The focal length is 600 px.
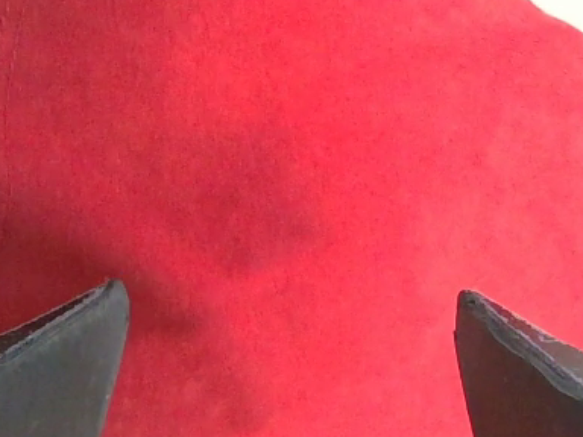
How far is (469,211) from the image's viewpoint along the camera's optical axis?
0.800 ft

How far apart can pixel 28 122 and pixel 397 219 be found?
129 mm

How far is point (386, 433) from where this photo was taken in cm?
23.4

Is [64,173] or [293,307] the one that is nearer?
[64,173]

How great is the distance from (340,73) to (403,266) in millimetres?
77

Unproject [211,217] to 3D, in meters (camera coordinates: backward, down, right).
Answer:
(-0.173, 0.000, -0.023)

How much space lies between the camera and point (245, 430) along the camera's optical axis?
194 mm

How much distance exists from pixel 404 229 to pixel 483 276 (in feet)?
0.192

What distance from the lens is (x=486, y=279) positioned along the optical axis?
0.259 metres

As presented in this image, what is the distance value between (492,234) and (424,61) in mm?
85

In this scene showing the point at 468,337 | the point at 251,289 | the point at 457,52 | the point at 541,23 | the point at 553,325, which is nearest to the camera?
the point at 468,337

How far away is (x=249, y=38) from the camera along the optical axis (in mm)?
171

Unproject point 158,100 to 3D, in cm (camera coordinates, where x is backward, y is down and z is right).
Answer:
(-15.7, -3.1, -3.5)

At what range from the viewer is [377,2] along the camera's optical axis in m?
0.196

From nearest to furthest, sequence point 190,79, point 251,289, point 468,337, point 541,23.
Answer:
point 468,337 < point 190,79 < point 251,289 < point 541,23

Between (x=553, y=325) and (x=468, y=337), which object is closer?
(x=468, y=337)

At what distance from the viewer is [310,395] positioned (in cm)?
20.8

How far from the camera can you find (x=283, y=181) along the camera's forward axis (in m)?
0.185

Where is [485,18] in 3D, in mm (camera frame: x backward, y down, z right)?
(-229, -78, 75)

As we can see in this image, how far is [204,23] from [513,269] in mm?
183

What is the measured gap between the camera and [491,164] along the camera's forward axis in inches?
9.76

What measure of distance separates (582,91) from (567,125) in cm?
1.9

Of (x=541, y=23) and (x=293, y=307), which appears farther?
(x=541, y=23)
